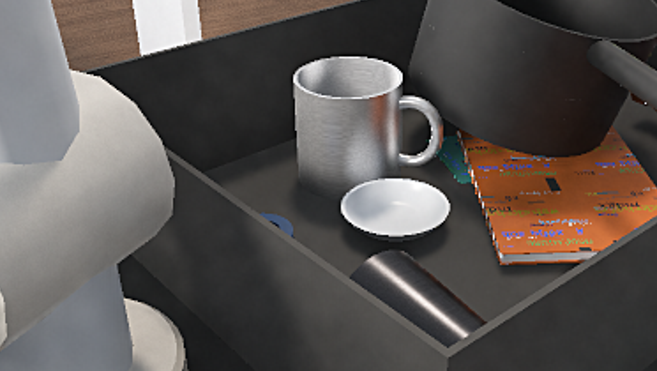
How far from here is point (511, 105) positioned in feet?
2.136

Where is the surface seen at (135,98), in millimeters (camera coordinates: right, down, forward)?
(-151, -69, 656)

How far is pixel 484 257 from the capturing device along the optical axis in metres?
0.601

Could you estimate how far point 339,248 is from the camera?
618mm

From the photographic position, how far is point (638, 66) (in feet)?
1.847

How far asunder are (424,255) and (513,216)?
78 mm

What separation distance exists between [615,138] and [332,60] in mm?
268

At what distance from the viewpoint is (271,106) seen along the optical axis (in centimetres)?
74.4

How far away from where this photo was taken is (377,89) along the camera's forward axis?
70.9cm

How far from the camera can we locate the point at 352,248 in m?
0.617

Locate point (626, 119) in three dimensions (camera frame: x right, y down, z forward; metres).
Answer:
(0.299, -0.067, 0.797)

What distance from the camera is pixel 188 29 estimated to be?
2081 millimetres

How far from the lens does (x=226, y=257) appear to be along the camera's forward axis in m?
0.486

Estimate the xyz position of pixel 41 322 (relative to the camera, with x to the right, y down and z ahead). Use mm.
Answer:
(-139, 67, 408)

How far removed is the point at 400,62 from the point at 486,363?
1.663ft
